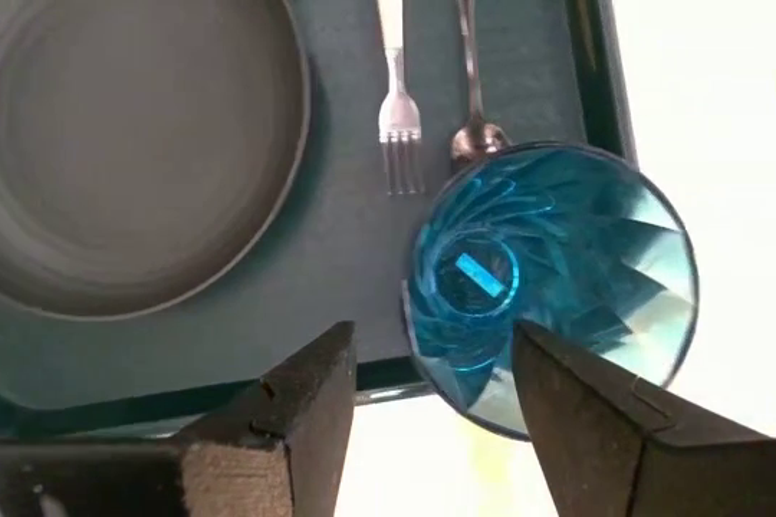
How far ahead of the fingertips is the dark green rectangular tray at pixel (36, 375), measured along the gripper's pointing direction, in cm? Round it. approx. 17 centimetres
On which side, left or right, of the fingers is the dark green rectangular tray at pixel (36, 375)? left
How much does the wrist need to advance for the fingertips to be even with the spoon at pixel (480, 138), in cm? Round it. approx. 21 centimetres
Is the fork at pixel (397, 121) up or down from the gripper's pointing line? up
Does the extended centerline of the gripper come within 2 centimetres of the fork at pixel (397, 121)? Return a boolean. false
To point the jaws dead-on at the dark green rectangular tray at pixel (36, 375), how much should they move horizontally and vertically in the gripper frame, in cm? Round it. 25 centimetres left, then 13 centimetres down
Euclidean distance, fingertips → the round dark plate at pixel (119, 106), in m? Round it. approx. 0.30 metres
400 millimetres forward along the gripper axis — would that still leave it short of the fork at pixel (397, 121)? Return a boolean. false
